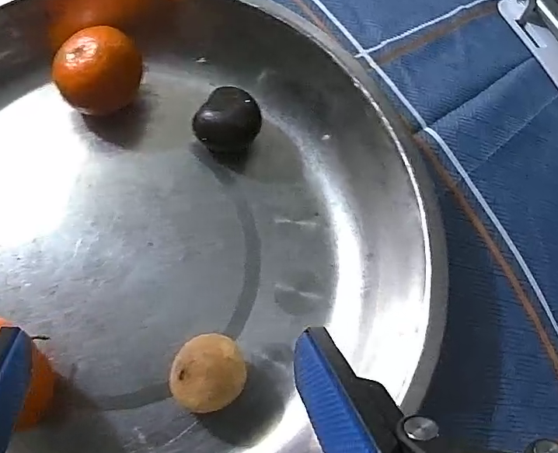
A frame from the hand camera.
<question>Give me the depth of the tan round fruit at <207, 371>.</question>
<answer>14.2 cm</answer>
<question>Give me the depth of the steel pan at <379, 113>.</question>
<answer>17.4 cm</answer>
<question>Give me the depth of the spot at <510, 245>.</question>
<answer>20.5 cm</answer>
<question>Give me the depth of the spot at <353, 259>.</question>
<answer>18.0 cm</answer>
